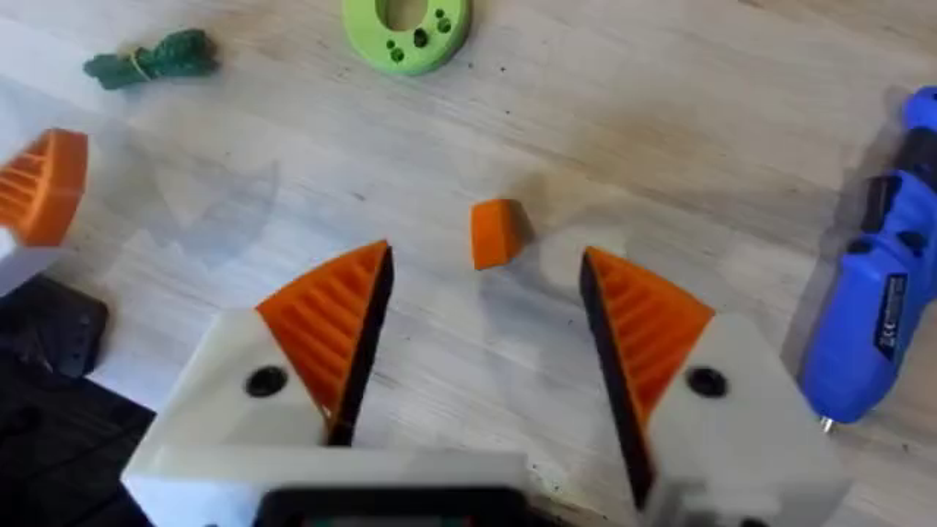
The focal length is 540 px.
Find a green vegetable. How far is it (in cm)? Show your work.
Location: (147, 59)
Endpoints: (84, 69), (215, 50)
Span in the image = √((215 − 84)² + (69 − 50)²) = 132 px
Actual span ≈ 10.1 cm
Distance = focal length × actual span ÷ span in the image = 540 × 10.1 ÷ 132 = 41.3 cm
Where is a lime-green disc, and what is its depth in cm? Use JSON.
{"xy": [407, 22], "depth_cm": 39.3}
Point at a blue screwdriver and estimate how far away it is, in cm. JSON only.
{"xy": [879, 306], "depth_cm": 31.5}
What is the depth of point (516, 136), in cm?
38.8
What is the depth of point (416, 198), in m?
0.403
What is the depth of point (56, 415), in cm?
146.3
